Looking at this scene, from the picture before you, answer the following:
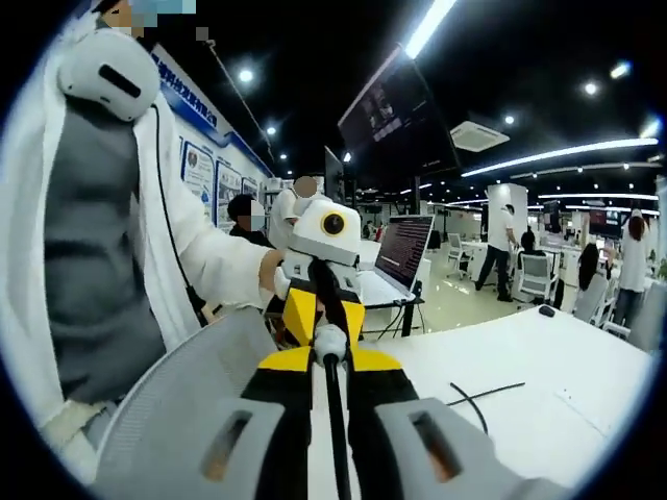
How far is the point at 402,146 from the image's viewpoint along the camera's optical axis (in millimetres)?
573

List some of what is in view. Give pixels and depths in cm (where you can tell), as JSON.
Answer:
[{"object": "gland", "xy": [328, 342], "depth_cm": 12.0}, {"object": "black cable", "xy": [334, 418]}]

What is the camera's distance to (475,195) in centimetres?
495.5

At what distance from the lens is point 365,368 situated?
0.278 feet

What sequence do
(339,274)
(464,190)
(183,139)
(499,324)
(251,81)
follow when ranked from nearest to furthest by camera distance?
(339,274), (499,324), (183,139), (251,81), (464,190)

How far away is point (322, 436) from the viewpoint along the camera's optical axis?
0.283 meters

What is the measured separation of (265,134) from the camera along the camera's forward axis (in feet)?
11.342

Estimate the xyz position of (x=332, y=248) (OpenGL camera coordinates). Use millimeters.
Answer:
(0, 4, -246)

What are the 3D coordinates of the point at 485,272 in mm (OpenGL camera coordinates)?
(2597, -347, -3103)

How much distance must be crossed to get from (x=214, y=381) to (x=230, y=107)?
3.328 metres

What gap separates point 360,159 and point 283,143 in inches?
144.24

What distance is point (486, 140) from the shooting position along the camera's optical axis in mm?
2485

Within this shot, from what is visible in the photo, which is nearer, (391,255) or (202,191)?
(391,255)

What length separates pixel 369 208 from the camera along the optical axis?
14.661ft

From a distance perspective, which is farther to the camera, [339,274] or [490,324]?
[490,324]

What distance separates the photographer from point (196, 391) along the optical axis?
0.579 feet

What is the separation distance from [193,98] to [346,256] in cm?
262.5

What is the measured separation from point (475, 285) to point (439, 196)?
2.826m
